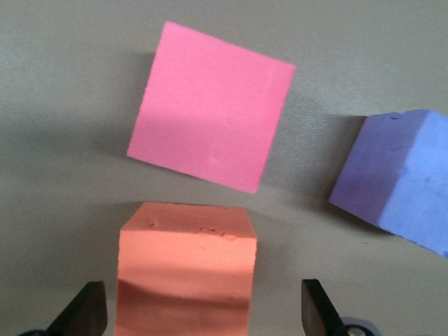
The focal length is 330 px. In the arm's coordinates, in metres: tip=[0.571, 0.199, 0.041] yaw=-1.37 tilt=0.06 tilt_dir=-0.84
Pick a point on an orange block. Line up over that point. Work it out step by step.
Orange block: pixel (185, 287)
Where the gripper would land: (204, 284)
Gap right in the picture ≈ -0.009 m
Gap up in the picture ≈ 0.007 m
Picture right, in the arm's axes = (cos(yaw), sin(yaw)) = (cos(-1.37), sin(-1.37)) = (0.199, -0.980)
Picture up, in the arm's axes = (-sin(yaw), cos(yaw)) = (0.980, 0.199)
Move = gap right · picture right + gap up · picture up = -0.009 · (0.199, -0.980) + 0.007 · (0.980, 0.199) = (0.005, 0.010) m
Target = tip + move = (0.571, 0.199) + (0.005, 0.010) = (0.576, 0.209) m
Distance to move = √(0.005² + 0.010²) = 0.011 m
Lined up before the move (within 0.02 m)? 0.011 < 0.02, so yes
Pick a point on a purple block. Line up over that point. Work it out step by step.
Purple block: pixel (418, 184)
Where the gripper would land: (204, 284)
Gap right in the picture ≈ 0.100 m
Gap up in the picture ≈ 0.050 m
Picture right, in the arm's axes = (cos(yaw), sin(yaw)) = (cos(-1.37), sin(-1.37)) = (0.199, -0.980)
Picture up, in the arm's axes = (-sin(yaw), cos(yaw)) = (0.980, 0.199)
Move = gap right · picture right + gap up · picture up = 0.100 · (0.199, -0.980) + 0.050 · (0.980, 0.199) = (0.069, -0.088) m
Target = tip + move = (0.571, 0.199) + (0.069, -0.088) = (0.640, 0.111) m
Distance to move = √(0.069² + (-0.088)²) = 0.112 m
Lined up before the move (within 0.02 m)? 0.112 ≥ 0.02, so no
